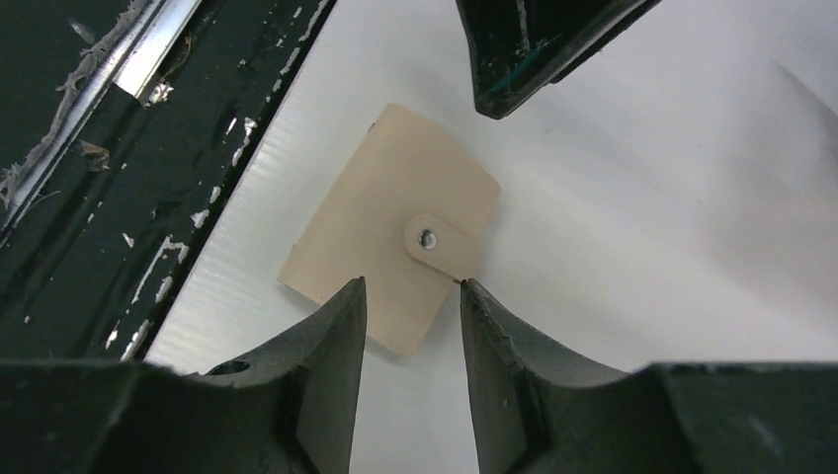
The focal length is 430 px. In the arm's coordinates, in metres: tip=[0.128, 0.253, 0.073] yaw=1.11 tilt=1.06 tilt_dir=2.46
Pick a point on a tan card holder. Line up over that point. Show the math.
Tan card holder: pixel (399, 219)
Going straight down, the gripper lands at: (363, 288)
Gap right in the picture ≈ 0.013 m
Gap up in the picture ≈ 0.033 m
Picture right, in the arm's axes = (cos(yaw), sin(yaw)) = (cos(1.11), sin(1.11)) = (0.445, 0.896)
Picture up, in the arm's axes = (-sin(yaw), cos(yaw)) = (-0.896, 0.445)
Move = gap right × picture right + gap up × picture up = 0.013 × (0.445, 0.896) + 0.033 × (-0.896, 0.445) = (-0.024, 0.026) m
Target = tip + move = (0.128, 0.253) + (-0.024, 0.026) = (0.104, 0.279) m
Length of the move = √((-0.024)² + 0.026²) = 0.035 m
Lined up before the move (within 0.02 m)? 0.035 ≥ 0.02, so no
